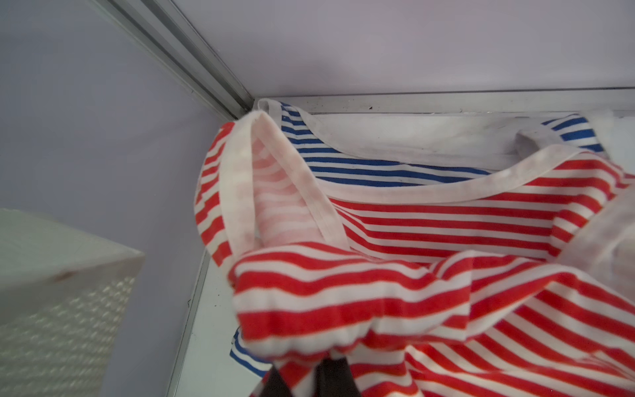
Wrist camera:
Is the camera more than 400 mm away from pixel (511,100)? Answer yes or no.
No
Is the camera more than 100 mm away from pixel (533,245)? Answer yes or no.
Yes
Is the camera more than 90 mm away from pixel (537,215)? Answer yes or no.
Yes
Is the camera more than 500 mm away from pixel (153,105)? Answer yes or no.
No
